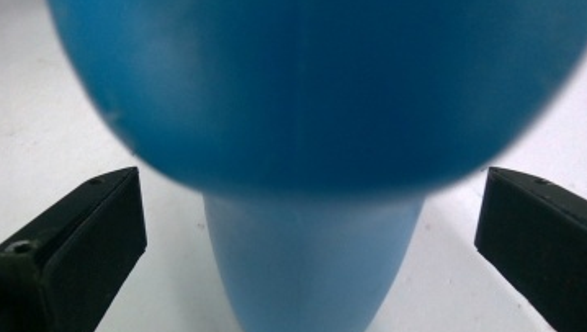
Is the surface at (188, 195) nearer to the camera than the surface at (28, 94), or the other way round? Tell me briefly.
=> The surface at (188, 195), I think.
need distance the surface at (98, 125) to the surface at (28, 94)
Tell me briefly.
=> About 6.6 cm.
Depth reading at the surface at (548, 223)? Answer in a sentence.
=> The depth is 7.6 cm.
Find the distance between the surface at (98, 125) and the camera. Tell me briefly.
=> Maybe 21.3 cm.
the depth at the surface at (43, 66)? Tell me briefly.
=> 24.5 cm from the camera.
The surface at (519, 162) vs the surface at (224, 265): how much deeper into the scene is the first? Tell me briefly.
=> 3.4 cm behind.
